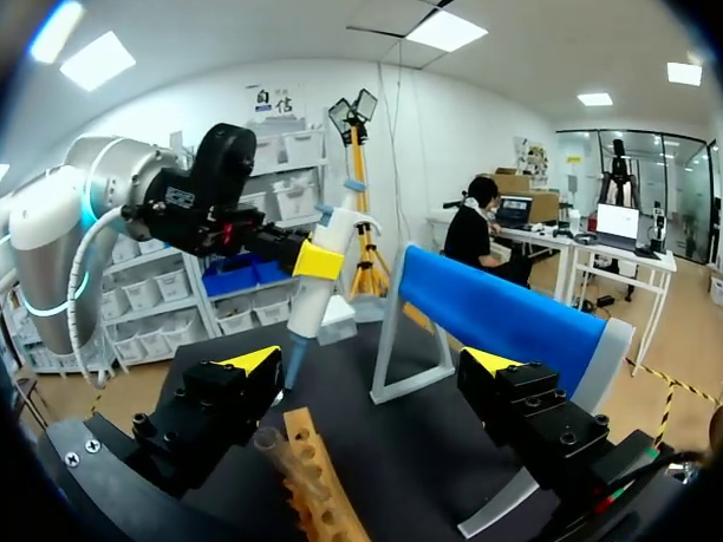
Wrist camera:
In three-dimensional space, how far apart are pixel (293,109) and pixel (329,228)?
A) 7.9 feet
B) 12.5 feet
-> A) 7.9 feet
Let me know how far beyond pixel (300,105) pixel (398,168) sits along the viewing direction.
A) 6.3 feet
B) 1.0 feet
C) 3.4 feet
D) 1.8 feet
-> D) 1.8 feet
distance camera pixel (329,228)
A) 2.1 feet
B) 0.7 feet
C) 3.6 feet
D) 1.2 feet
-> B) 0.7 feet
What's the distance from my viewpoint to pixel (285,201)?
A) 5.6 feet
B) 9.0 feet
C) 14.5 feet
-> A) 5.6 feet
